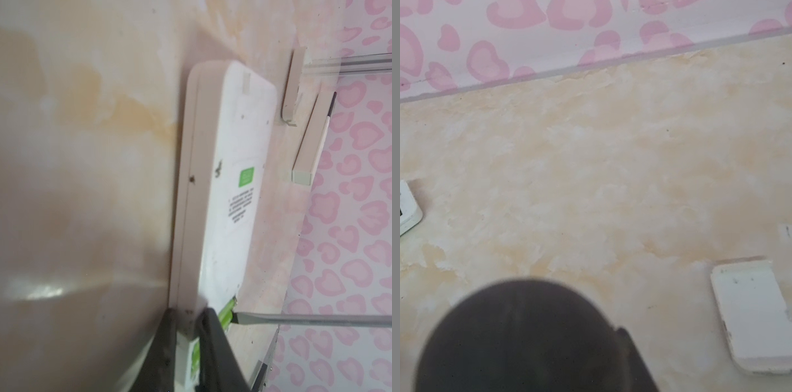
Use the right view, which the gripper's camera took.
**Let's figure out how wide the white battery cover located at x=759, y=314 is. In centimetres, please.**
4.0 centimetres

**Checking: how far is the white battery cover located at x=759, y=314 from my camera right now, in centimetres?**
21.2 centimetres

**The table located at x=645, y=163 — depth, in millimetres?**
316 millimetres

